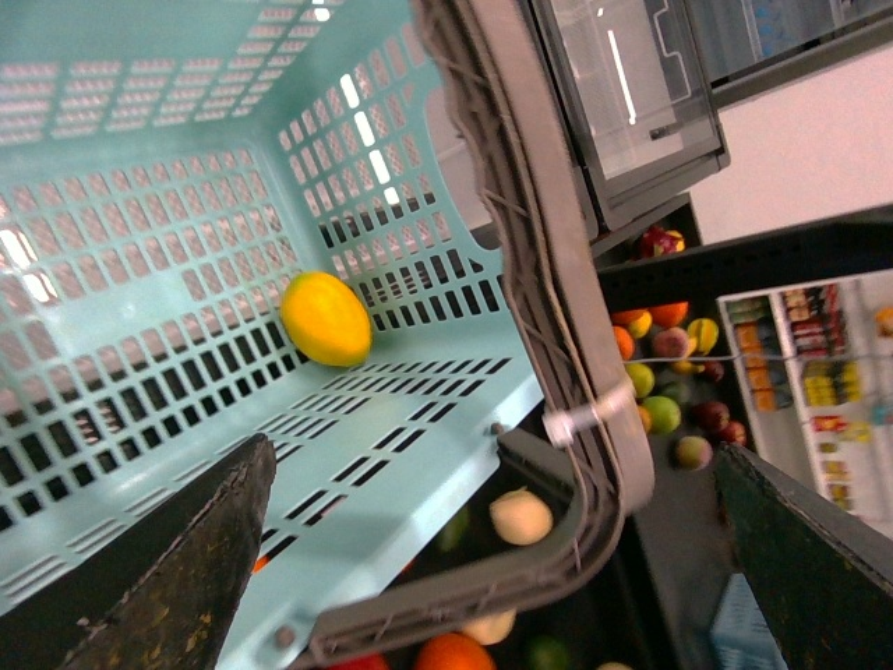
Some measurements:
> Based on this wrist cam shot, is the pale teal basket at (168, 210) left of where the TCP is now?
Yes
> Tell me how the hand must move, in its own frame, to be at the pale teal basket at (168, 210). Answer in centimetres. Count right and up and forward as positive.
-19.2, -3.8, 28.4
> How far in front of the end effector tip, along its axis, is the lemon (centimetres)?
27.0
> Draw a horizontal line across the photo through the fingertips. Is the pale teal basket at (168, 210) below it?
No
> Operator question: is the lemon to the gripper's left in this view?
Yes
